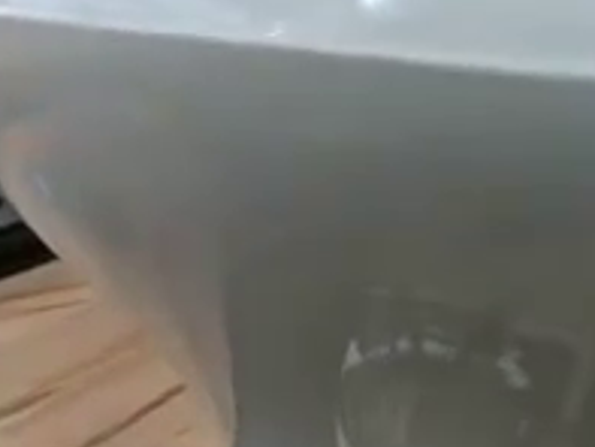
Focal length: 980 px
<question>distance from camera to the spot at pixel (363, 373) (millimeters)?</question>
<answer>69 mm, roughly.</answer>
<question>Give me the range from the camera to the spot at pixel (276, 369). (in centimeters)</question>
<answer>7.2 cm, roughly.</answer>
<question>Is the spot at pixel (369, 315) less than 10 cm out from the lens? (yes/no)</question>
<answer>Yes</answer>
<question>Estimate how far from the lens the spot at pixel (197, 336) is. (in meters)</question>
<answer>Its depth is about 0.073 m.</answer>
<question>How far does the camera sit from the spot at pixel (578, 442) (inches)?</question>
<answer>The spot at pixel (578, 442) sits about 2.8 in away.</answer>
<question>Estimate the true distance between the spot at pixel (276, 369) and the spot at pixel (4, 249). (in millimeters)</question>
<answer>They're about 490 mm apart.</answer>
